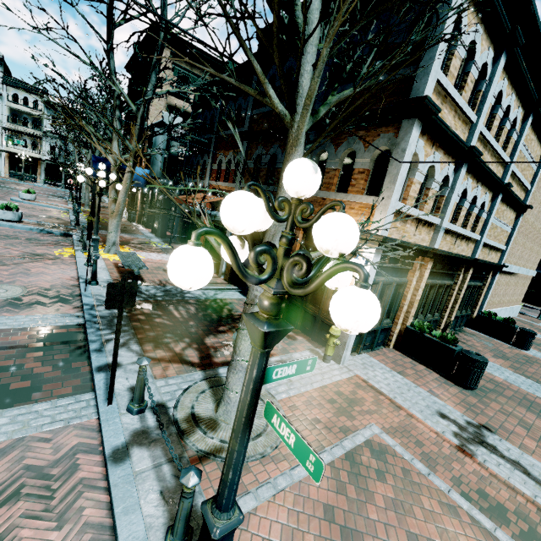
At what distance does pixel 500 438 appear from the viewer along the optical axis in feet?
18.0

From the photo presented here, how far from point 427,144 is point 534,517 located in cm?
709

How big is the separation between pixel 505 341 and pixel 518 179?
708cm

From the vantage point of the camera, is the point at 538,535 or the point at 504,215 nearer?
the point at 538,535

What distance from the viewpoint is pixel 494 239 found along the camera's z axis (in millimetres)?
11766

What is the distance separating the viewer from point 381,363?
7.52m

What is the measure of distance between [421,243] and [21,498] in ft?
30.1

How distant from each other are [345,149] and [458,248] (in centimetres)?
579

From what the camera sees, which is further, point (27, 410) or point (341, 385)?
point (341, 385)

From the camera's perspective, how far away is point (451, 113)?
6.72 m

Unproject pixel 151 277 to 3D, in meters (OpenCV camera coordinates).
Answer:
(-4.50, 0.27, 10.24)

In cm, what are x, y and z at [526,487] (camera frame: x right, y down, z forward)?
(415, 352, 439)

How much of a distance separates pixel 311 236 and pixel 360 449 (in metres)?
5.57

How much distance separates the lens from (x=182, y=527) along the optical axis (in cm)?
257

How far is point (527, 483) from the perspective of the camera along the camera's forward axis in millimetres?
4480

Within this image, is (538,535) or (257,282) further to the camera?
(538,535)

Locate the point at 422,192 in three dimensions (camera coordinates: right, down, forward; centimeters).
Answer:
(413, -213, 736)

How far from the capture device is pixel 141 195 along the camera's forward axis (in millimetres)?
21734

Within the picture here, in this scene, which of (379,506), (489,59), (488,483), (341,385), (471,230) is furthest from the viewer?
(471,230)

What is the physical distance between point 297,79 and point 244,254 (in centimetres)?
241

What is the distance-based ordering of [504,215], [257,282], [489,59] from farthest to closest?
[504,215] > [489,59] > [257,282]

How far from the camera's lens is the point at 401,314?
27.8 feet

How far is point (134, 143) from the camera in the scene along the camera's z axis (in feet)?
34.8
